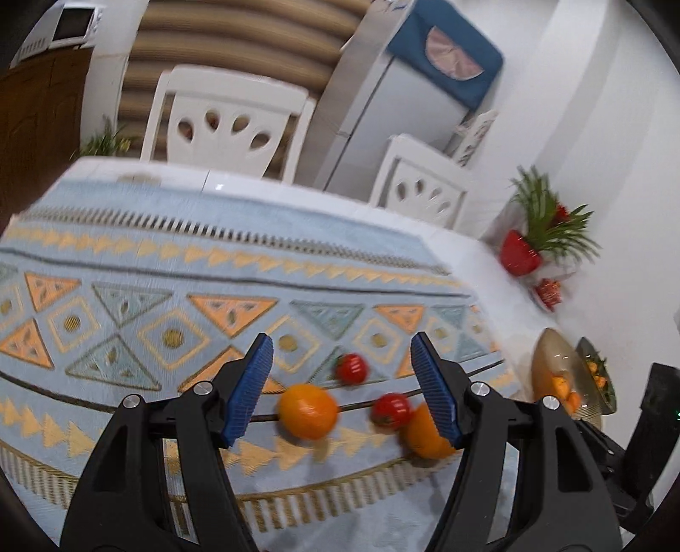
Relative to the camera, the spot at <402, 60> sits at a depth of 76cm.
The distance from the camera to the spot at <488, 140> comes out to 75cm.
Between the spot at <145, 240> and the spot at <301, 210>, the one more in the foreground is the spot at <145, 240>.
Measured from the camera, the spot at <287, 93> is 47cm away.
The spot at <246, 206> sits 35cm from the camera.
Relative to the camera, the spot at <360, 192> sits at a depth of 118cm.
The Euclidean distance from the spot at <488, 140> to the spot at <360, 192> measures 62cm.
